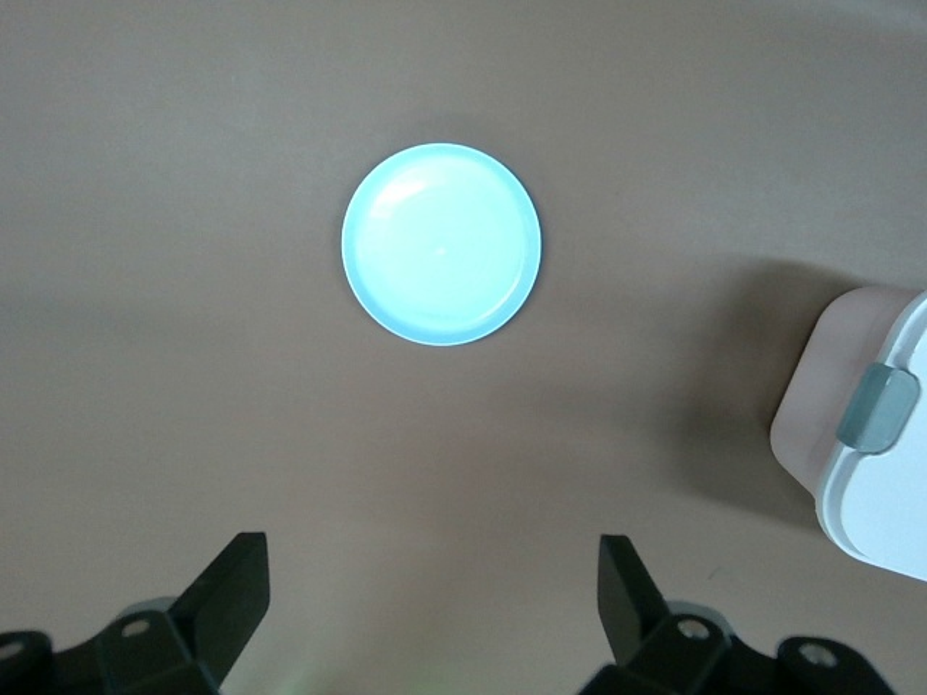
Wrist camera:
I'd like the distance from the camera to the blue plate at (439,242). It's 529 millimetres away.
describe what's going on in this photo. a round, light blue plate sits on a plain greyish-brown surface. on the right is part of a pale container with a white lid and a grey-green clip, casting a shadow to its left. two black gripper fingers poke in from the bottom, and they aren't holding anything.
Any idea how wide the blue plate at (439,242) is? I'd say 188 millimetres.
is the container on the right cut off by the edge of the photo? yes, it's cut off
